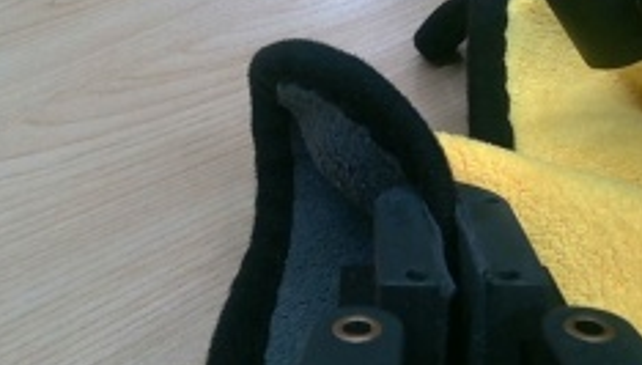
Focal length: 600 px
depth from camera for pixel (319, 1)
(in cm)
21.9 cm

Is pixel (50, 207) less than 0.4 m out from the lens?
yes

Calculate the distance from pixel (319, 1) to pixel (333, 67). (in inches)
4.8 in

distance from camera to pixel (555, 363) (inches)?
2.5 in

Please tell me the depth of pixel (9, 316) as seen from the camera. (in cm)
15.5 cm

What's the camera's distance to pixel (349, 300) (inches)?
3.3 in

